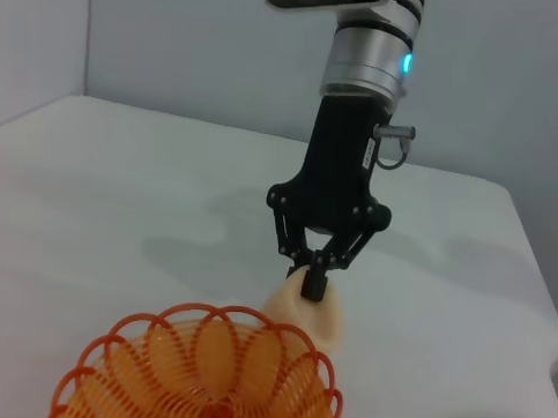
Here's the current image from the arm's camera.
Query: closer one? point x=414, y=278 / the pastry located at x=313, y=308
Result: the pastry located at x=313, y=308
Query: Say the depth of point x=443, y=234.
Result: approx. 76.4 cm
Query: What's the distance to point x=384, y=129 from the camera position?
Result: approx. 49.6 cm
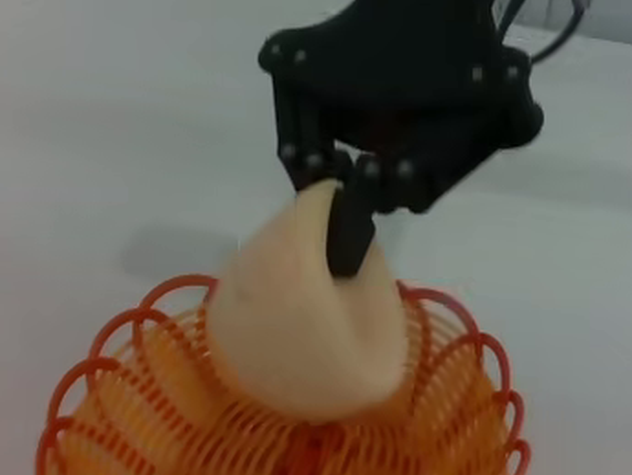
Query: closer one? point x=156, y=457 / point x=239, y=13
Result: point x=156, y=457
Query: Say the depth of point x=438, y=457.
Result: approx. 38.8 cm
Query: What's the distance to point x=182, y=474 from the camera position?
Result: approx. 38.4 cm
